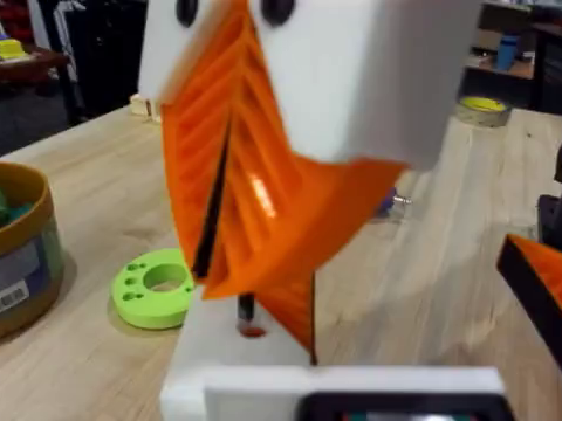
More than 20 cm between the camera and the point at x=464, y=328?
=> Yes
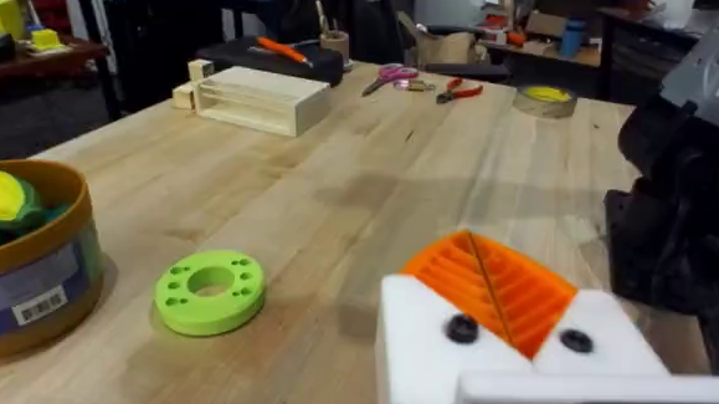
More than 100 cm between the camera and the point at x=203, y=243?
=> No
